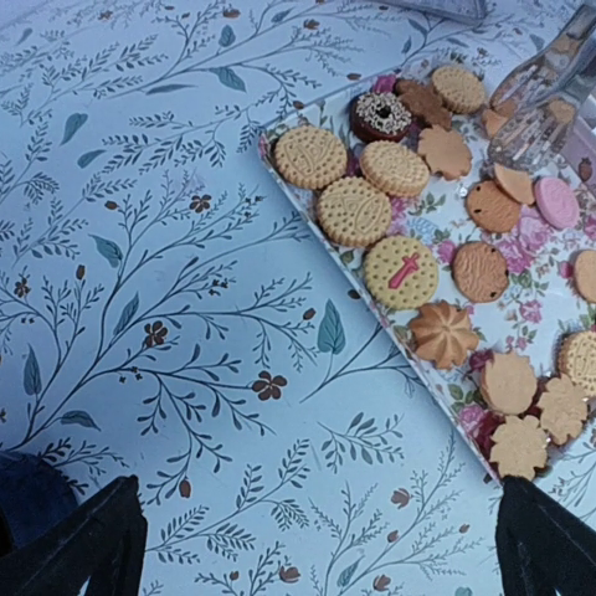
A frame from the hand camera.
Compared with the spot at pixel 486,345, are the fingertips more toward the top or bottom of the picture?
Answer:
bottom
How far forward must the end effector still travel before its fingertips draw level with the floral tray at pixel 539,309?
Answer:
about 17.6 centimetres
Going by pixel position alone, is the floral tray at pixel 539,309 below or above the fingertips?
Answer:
above
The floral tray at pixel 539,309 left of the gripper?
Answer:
no
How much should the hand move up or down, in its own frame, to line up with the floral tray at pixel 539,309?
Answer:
4.0 centimetres down
